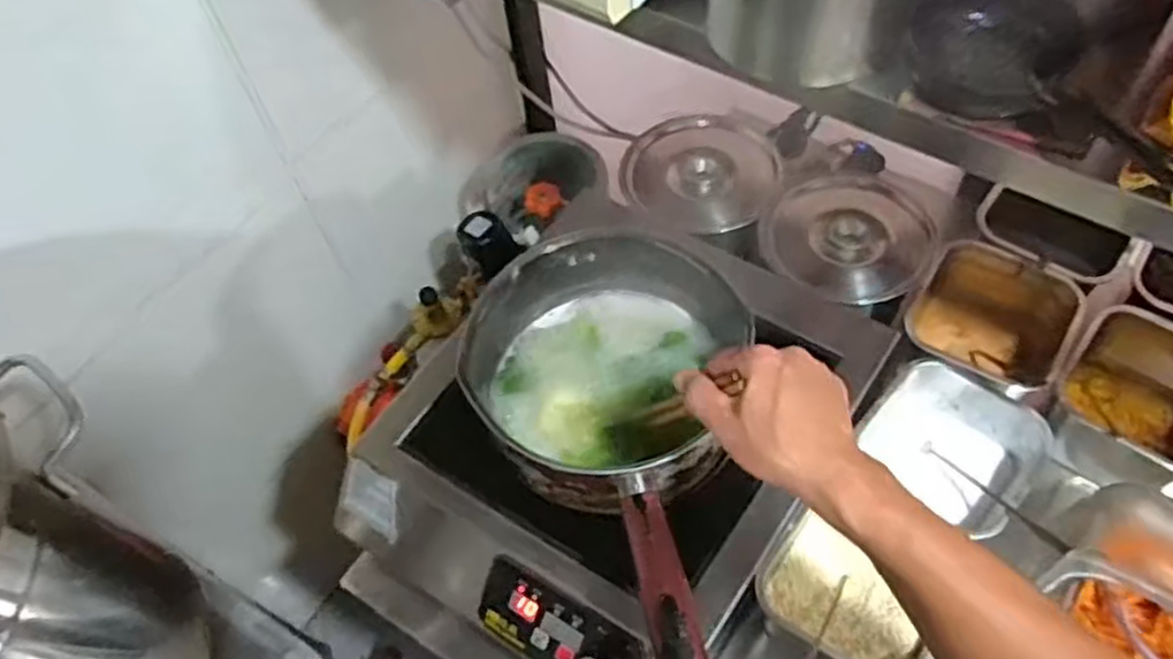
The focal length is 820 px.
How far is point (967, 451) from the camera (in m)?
0.744
